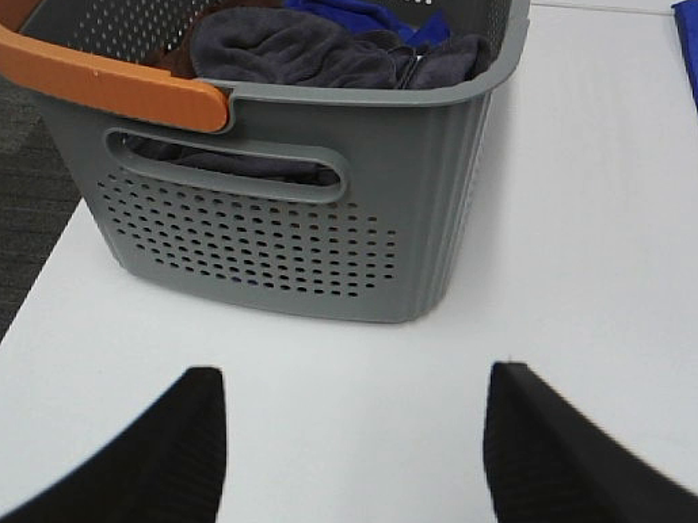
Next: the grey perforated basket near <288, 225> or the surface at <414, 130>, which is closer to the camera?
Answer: surface at <414, 130>
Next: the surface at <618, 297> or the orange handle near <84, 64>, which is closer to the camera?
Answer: orange handle near <84, 64>
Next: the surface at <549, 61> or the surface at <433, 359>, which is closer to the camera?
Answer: surface at <433, 359>
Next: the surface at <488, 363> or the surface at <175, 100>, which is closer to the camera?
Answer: surface at <175, 100>
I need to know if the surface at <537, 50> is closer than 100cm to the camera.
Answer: yes
